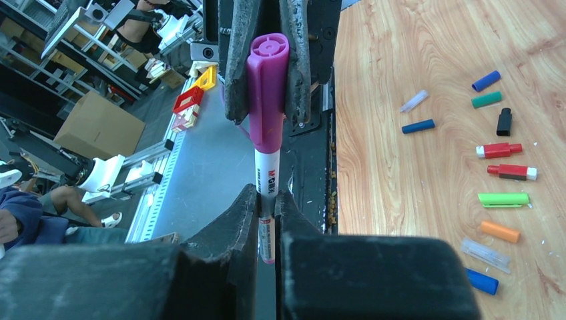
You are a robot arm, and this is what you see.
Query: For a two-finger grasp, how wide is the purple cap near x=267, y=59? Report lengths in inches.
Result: 0.5
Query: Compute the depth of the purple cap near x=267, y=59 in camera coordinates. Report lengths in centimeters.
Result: 8.4
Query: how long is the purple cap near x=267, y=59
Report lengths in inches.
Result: 1.6
